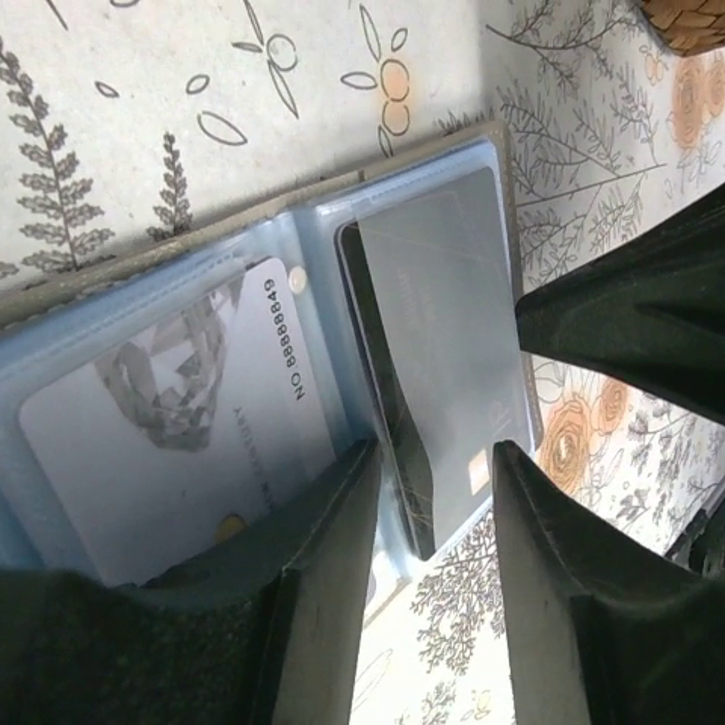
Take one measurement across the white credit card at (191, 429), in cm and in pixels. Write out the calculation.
Actual span: about 4.9 cm
Opposite edges: (63, 504), (310, 361)
Span in pixels = sqrt((310 - 63)^2 + (504 - 361)^2) = 285 px
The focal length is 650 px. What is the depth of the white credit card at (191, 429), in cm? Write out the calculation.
Distance = focal length * actual span / span in pixels = 650 * 4.9 / 285 = 11.2 cm
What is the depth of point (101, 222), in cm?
10.1
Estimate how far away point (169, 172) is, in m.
0.108
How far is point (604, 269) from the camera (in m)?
0.172
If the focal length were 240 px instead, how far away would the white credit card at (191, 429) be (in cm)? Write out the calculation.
Distance = focal length * actual span / span in pixels = 240 * 4.9 / 285 = 4.1 cm
